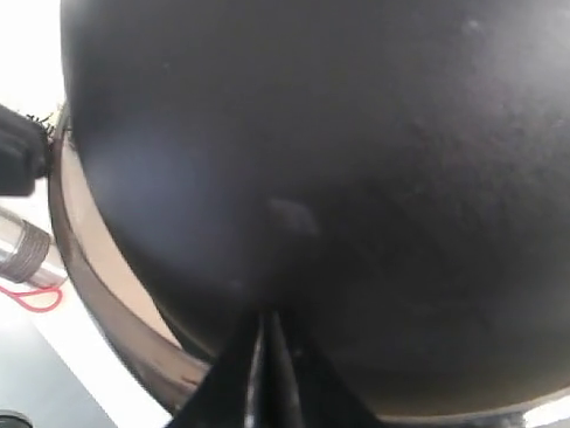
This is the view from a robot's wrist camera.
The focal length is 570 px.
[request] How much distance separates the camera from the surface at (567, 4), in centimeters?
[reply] 9.5 centimeters
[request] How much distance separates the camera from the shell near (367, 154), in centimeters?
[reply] 10.6 centimeters
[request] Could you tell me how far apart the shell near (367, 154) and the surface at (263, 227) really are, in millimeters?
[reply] 26 millimeters
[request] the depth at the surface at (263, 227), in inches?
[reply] 4.6 inches
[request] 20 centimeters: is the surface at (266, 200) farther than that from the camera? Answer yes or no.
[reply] No
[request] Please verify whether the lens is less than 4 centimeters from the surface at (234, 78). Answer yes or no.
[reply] No
